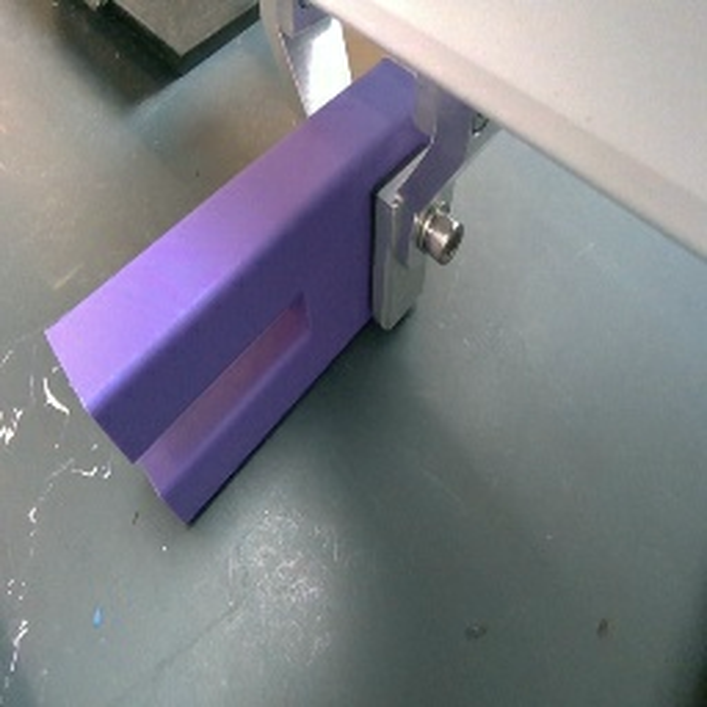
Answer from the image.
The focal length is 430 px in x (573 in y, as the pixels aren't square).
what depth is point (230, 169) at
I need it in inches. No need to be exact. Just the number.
7
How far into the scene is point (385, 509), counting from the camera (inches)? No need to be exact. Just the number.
5
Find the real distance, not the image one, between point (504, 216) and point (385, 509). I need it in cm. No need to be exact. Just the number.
10
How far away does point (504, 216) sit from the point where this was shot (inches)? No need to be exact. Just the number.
7
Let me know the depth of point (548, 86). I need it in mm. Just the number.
63
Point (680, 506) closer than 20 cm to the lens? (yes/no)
Yes
